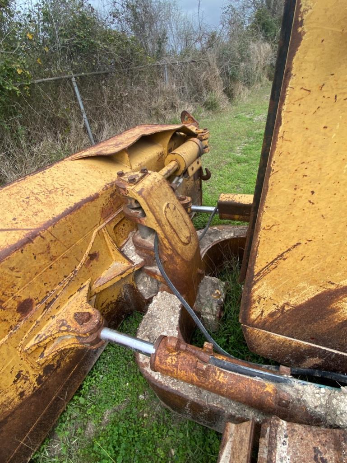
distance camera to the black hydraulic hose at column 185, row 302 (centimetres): 174
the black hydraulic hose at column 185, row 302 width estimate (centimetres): 3
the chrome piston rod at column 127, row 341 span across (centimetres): 6
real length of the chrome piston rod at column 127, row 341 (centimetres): 28
